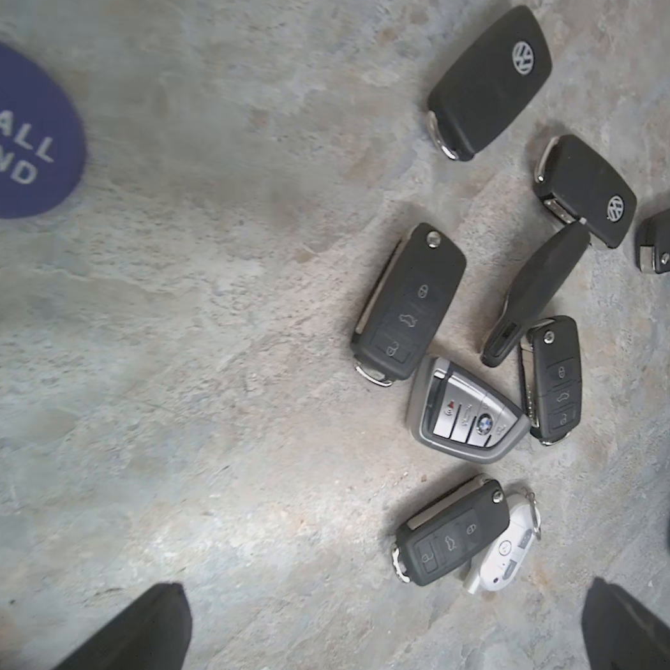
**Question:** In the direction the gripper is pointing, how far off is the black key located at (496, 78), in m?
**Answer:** 0.151 meters

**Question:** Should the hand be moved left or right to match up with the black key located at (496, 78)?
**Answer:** right

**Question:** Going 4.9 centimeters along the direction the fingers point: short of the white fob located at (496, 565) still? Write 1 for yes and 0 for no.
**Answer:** 1

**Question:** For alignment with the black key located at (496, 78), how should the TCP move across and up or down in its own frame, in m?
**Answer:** 0.046 meters right, then 0.104 meters up

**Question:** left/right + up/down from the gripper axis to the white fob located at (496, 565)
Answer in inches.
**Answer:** 2.3 inches right, then 4.7 inches down

